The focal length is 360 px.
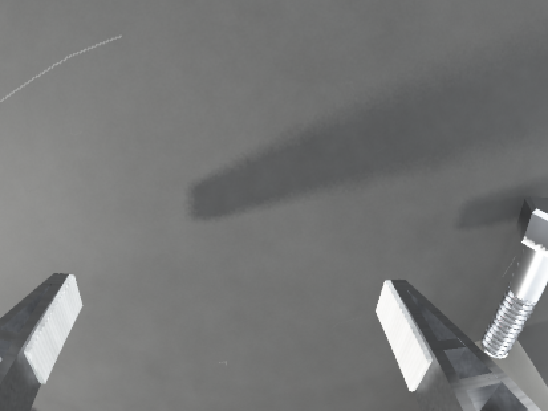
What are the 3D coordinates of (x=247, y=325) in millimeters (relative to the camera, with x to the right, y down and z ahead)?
(-10, 46, 131)

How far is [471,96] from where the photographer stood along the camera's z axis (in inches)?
3.90

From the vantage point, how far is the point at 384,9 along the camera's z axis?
8.7 cm

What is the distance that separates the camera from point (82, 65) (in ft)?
0.28

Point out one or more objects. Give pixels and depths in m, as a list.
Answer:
- bolt (534, 268): 0.111 m

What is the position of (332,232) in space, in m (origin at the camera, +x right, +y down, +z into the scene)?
(0.019, 0.009, 0.116)

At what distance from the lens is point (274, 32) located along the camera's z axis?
3.46 inches

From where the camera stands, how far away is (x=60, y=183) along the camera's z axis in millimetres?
99

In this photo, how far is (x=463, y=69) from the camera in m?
0.10

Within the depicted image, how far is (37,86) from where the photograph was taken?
8.5 cm

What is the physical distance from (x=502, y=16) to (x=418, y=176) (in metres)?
0.06

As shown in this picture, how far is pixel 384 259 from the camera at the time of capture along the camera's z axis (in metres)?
0.12

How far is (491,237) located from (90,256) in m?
0.15

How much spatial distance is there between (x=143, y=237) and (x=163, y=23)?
0.07 m
